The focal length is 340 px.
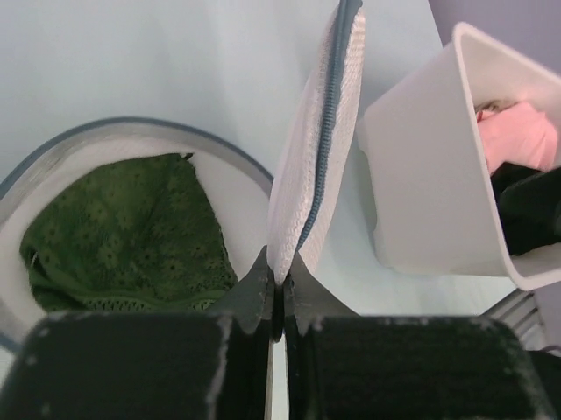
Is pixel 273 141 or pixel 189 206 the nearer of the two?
pixel 189 206

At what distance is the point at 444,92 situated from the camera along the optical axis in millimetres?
347

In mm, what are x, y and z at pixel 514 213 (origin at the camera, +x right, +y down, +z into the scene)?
(333, 11, 486)

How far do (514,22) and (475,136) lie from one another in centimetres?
46.1

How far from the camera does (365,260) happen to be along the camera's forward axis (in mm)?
432

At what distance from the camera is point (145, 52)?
32.6 centimetres

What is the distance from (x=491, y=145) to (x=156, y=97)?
446 millimetres

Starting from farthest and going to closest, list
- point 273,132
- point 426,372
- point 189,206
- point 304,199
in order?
1. point 273,132
2. point 189,206
3. point 304,199
4. point 426,372

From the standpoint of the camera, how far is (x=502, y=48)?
15.73 inches

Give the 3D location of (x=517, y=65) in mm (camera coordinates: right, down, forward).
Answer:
(303, -180, 438)

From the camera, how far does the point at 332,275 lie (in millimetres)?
397

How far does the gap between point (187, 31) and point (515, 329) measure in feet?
2.248

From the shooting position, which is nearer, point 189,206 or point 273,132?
point 189,206

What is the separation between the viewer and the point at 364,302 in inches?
16.41

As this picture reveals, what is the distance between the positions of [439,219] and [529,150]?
0.267 m

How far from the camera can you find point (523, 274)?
0.333 m

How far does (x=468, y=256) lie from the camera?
13.27 inches
